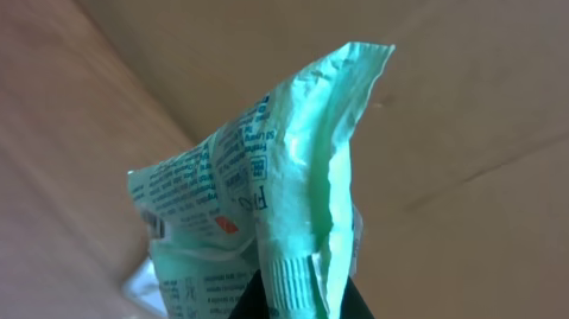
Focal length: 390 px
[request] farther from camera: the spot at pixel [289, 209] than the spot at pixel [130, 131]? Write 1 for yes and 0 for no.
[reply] 0
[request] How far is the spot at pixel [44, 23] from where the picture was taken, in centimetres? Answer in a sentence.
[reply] The z-distance from the camera to the spot at pixel [44, 23] is 43.4 cm.
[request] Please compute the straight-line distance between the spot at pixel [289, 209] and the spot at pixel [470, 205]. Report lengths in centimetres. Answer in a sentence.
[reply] distance from the spot at pixel [289, 209] to the spot at pixel [470, 205] is roughly 30.7 cm
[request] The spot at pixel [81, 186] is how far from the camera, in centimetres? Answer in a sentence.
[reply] The depth of the spot at pixel [81, 186] is 37.5 cm.
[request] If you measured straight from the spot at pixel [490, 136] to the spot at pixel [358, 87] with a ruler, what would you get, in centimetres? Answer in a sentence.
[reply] The vector from the spot at pixel [490, 136] to the spot at pixel [358, 87] has a length of 26.3 cm.
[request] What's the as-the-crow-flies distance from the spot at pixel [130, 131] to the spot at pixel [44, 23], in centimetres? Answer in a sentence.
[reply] Measured point to point, the spot at pixel [130, 131] and the spot at pixel [44, 23] are 15.3 cm apart.
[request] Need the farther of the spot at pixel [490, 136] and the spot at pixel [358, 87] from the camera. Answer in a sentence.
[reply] Seen from the camera, of the spot at pixel [490, 136] and the spot at pixel [358, 87] the further one is the spot at pixel [490, 136].
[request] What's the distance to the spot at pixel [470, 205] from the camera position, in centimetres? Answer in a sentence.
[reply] The spot at pixel [470, 205] appears at a camera distance of 33.2 cm.
